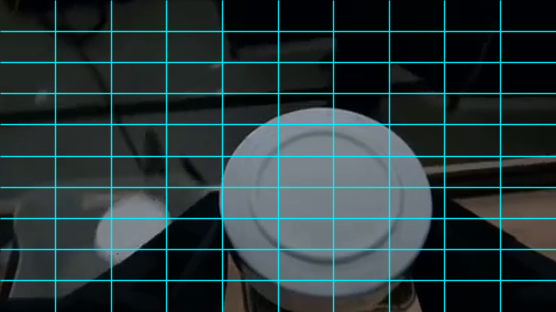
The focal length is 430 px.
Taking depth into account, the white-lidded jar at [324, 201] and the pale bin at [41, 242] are 0.33 meters apart.
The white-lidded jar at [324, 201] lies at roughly 0.09 meters from the camera.
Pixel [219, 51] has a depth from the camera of 2.01 meters.
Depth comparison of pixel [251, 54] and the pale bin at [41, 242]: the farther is pixel [251, 54].
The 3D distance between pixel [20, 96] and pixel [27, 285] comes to 1.74 meters.
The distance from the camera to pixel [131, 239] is 0.27 meters.
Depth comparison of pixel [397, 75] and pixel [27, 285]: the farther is pixel [397, 75].
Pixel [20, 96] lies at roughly 1.77 meters from the camera.
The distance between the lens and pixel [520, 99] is 1.80 meters.
